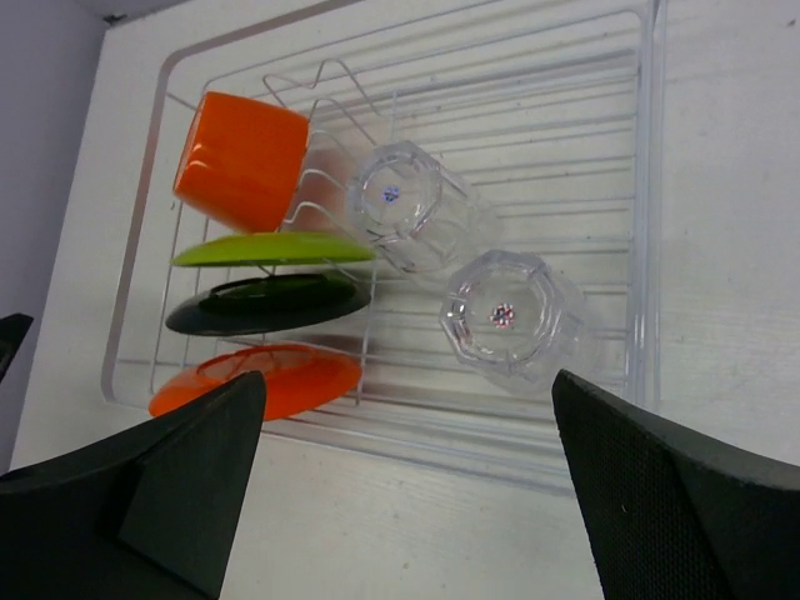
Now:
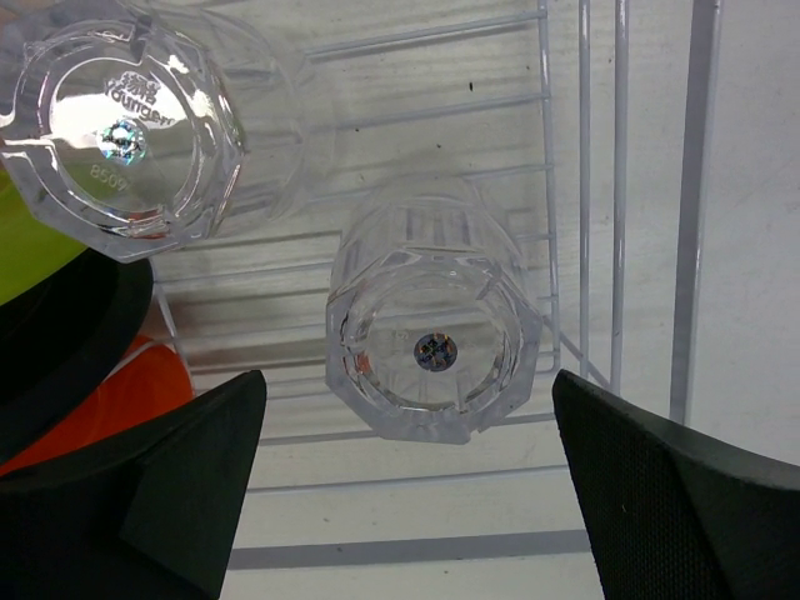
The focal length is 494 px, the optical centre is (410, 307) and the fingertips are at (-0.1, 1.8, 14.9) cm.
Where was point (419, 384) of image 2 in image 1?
[491, 335]
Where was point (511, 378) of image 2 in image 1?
[545, 346]
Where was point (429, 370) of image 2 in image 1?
[498, 326]
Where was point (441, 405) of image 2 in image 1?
[501, 350]
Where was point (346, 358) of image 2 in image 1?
[454, 306]
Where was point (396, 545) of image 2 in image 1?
out of view
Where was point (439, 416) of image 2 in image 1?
[500, 357]
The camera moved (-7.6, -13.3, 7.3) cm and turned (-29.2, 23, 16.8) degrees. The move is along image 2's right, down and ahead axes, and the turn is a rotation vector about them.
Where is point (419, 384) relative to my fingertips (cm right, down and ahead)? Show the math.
Match in image 1: (491, 335)
Lens distortion: small
With the camera's turn undone = (491, 335) rotated by (29.2, -23, -16.8) degrees = (249, 68)
Disparity in y = 68 - 384 = -316 px
Pixels from centre = 68 - 307 = -239 px
Depth = (focal length * move down - pixels from centre * move ahead) / disparity = (494 * (-13.3) - (-239) * 7.3) / (-316) = (-6570.2 - (-1744.7)) / (-316) = -4825.5 / (-316) = 15.3 cm
Right of the camera = (x - centre x) * depth / focal length = (419 - 410) * 15.3 / 494 = 0.3 cm
Down from the camera = (y - centre y) * depth / focal length = (384 - 307) * 15.3 / 494 = 2.4 cm
From the fingertips = (right, down, depth) - fingertips = (0.3, 2.4, 15.3) - (-0.1, 1.8, 14.9) = (0.4, 0.6, 0.4) cm
Is that point where the fingertips would close? yes
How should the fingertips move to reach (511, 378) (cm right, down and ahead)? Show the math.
Match in image 1: (545, 346)
Lens distortion: small
With the camera's turn undone = (545, 346) rotated by (29.2, -23, -16.8) degrees = (310, 68)
Disparity in y = 68 - 378 = -310 px
Pixels from centre = 68 - 307 = -239 px
Depth = (focal length * move down - pixels from centre * move ahead) / disparity = (494 * (-13.3) - (-239) * 7.3) / (-310) = (-6570.2 - (-1744.7)) / (-310) = -4825.5 / (-310) = 15.6 cm
Right of the camera = (x - centre x) * depth / focal length = (511 - 410) * 15.6 / 494 = 3.2 cm
Down from the camera = (y - centre y) * depth / focal length = (378 - 307) * 15.6 / 494 = 2.2 cm
From the fingertips = (right, down, depth) - fingertips = (3.2, 2.2, 15.6) - (-0.1, 1.8, 14.9) = (3.3, 0.4, 0.7) cm
Is that point where the fingertips would close? maybe
